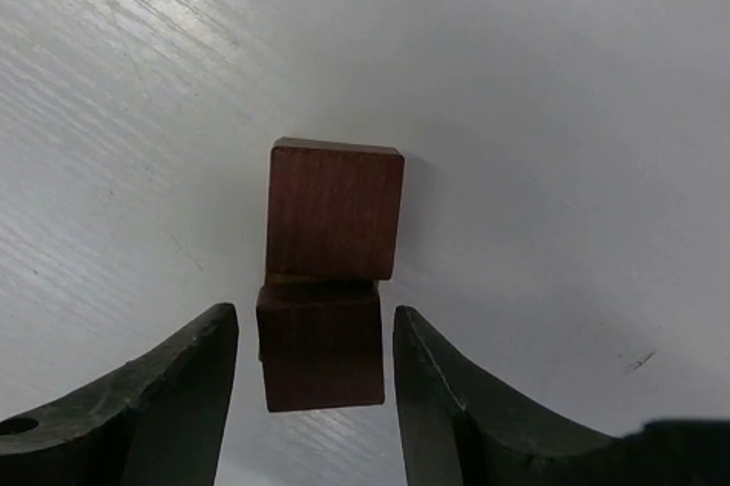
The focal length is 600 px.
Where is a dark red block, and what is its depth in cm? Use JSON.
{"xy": [333, 200], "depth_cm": 13.6}
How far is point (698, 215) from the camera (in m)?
0.173
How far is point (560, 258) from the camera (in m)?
0.174
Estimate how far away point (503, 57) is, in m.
0.157
